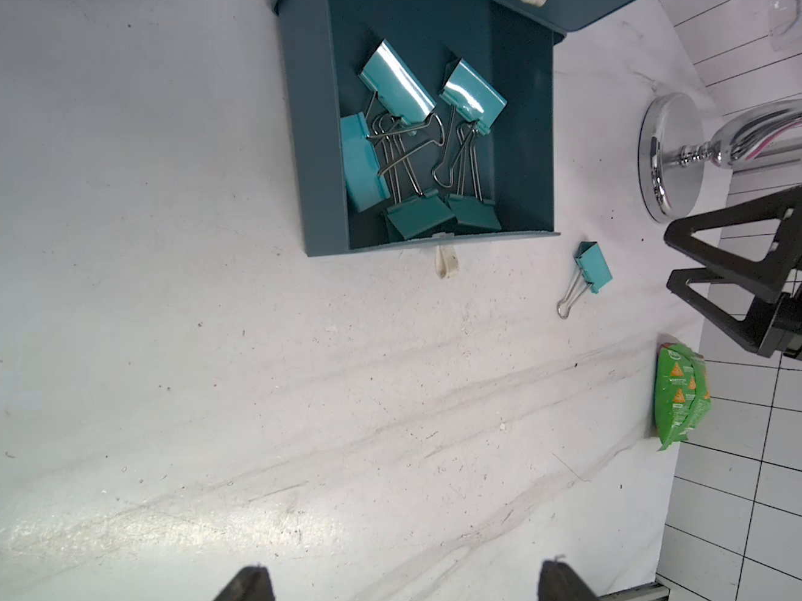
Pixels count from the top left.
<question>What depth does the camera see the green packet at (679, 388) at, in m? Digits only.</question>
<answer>0.576</answer>
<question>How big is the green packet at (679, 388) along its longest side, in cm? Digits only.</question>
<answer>13.9</answer>
